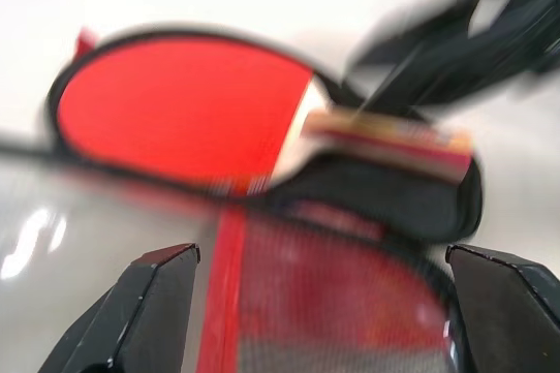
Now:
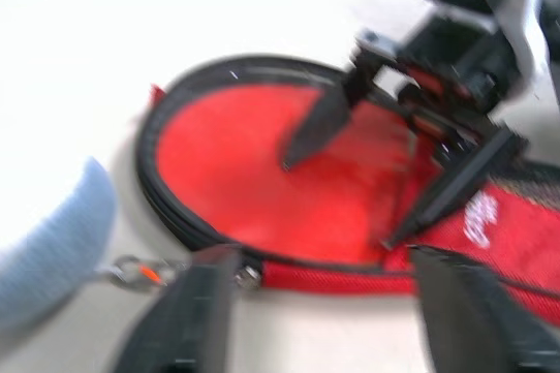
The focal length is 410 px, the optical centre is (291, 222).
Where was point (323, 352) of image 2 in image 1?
hidden
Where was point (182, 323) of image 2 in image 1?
on the gripper
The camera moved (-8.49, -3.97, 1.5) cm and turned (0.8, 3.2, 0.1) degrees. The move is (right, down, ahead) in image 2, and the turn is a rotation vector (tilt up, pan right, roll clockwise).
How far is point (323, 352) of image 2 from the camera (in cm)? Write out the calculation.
Match in image 1: hidden, so can't triangulate
Estimated depth ≈ 17.5 cm
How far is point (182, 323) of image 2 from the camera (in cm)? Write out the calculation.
Match in image 1: it moves with the camera, so can't triangulate
Estimated depth ≈ 6.7 cm
